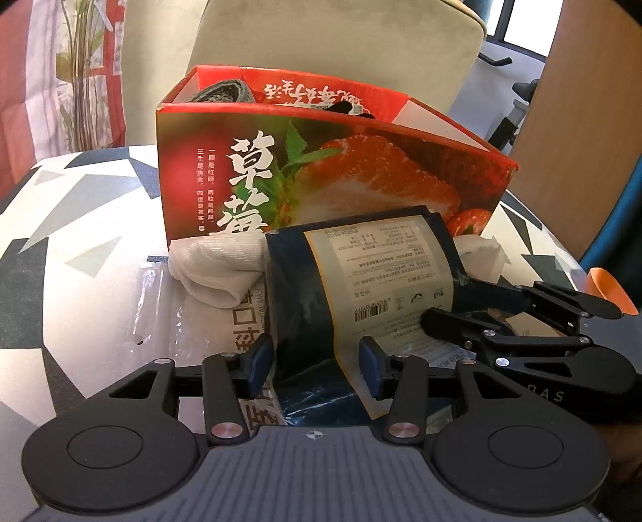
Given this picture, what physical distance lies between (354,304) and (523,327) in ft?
0.71

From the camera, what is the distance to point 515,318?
10.26 inches

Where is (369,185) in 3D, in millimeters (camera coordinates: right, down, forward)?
(38, -62, 209)

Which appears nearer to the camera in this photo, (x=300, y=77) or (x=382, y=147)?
(x=382, y=147)

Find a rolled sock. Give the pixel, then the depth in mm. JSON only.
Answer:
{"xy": [216, 264], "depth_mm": 188}

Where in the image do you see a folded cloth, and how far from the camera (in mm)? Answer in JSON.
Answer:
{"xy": [225, 92], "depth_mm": 169}

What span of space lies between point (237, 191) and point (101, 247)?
14.6 cm

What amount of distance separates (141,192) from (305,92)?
0.780 feet

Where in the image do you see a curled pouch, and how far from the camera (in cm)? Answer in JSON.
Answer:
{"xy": [361, 273], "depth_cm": 16.8}

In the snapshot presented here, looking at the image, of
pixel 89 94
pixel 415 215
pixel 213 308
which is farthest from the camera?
pixel 89 94

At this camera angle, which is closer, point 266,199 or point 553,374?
point 553,374

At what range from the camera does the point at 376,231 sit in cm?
19.0

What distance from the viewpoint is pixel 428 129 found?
338 millimetres

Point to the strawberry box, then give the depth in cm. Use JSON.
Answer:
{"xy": [321, 169], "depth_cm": 19.1}

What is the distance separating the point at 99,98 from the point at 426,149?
0.68 meters

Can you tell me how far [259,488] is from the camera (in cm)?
4.3

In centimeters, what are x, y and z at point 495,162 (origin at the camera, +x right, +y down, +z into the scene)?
(15.7, -9.5, 21.9)

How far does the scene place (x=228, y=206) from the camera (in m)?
0.19

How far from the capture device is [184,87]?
0.20 m

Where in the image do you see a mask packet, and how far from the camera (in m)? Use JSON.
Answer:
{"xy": [209, 321], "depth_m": 0.177}

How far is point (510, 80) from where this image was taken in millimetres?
940

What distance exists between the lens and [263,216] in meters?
0.21
